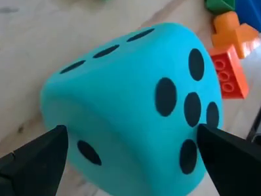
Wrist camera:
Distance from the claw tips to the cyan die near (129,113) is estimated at 2.9 centimetres.
